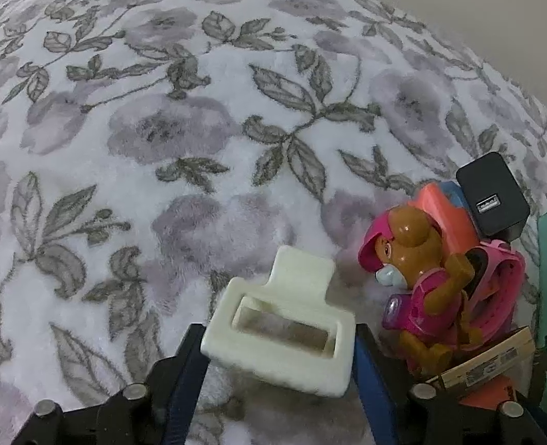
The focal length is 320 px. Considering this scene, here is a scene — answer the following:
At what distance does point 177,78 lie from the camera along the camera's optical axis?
0.620 ft

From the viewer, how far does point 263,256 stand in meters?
0.149

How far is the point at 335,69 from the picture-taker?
0.688 feet

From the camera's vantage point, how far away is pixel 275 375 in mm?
95

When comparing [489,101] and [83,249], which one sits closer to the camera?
[83,249]

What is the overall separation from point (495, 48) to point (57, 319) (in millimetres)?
495

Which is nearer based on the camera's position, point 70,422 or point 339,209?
point 70,422

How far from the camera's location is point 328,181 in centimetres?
17.2

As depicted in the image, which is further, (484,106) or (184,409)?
(484,106)

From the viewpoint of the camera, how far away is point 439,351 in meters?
0.105

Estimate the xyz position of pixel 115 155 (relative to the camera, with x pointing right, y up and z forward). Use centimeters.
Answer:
(-8.8, 3.9, 15.9)

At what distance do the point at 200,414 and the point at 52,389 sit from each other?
0.073 metres

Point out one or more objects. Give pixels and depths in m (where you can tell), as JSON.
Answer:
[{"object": "floral blanket", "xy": [97, 164], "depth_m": 0.155}, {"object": "cream plastic clip", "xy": [280, 334]}]

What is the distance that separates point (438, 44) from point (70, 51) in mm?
355

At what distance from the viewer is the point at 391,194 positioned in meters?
0.176

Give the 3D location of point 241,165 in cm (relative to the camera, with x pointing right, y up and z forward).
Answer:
(-1.7, 3.1, 16.8)

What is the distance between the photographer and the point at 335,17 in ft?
0.827

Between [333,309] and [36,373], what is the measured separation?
0.467ft
